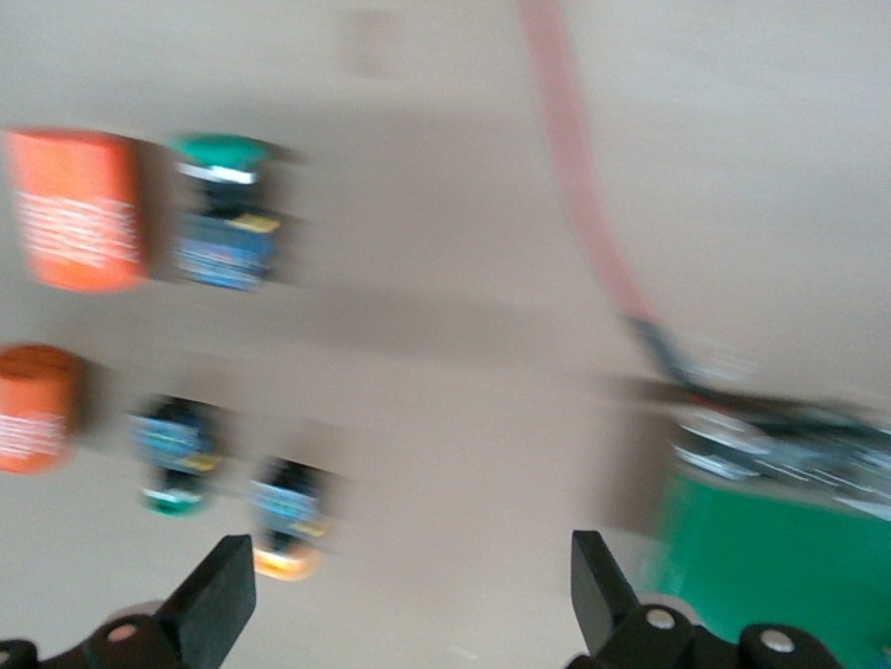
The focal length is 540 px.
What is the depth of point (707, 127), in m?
0.260
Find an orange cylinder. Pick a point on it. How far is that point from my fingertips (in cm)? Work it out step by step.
Where the fingertips would meet: at (416, 544), depth: about 16.4 cm
Orange cylinder: at (73, 174), depth: about 27.7 cm
Forward = object depth - fingertip depth = 27.7 - 16.4 = 11.3 cm
Right of the fingertips: about -18.5 cm
Down from the fingertips: about -14.8 cm
Straight-line distance = sqrt(forward^2 + right^2 + down^2) = sqrt(11.3^2 + (-18.5)^2 + (-14.8)^2) = 26.2 cm
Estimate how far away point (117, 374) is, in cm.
37.4
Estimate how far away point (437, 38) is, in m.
0.260
